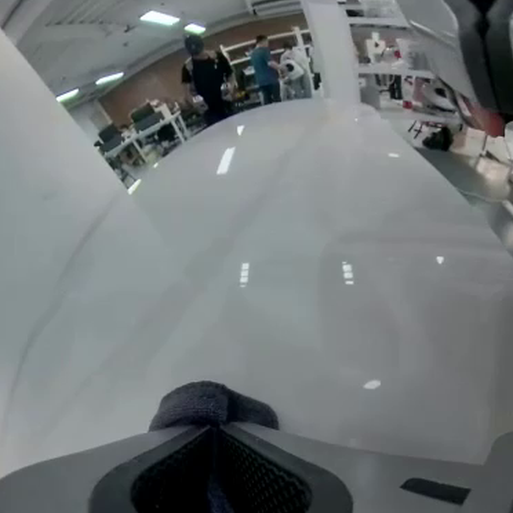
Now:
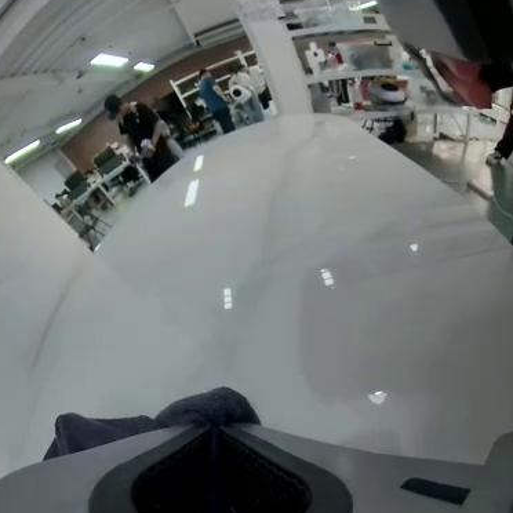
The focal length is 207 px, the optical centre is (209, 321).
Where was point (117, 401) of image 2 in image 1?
[136, 283]
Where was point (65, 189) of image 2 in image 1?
[98, 141]
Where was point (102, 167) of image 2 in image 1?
[139, 123]
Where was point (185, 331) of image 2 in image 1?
[196, 239]
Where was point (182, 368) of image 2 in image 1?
[189, 260]
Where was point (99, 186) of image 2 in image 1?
[133, 142]
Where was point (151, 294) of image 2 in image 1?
[175, 218]
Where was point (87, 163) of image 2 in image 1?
[124, 117]
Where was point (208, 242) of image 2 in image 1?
[227, 186]
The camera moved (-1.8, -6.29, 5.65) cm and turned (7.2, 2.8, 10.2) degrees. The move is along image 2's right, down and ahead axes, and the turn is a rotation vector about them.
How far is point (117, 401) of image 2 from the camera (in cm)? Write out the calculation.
Match in image 1: (136, 283)
Lens distortion: too large to triangulate
Depth by eye ≈ 15.3 cm
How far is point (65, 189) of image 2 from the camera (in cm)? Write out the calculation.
Match in image 1: (98, 141)
Lens distortion: too large to triangulate
Depth by eye ≈ 397.0 cm
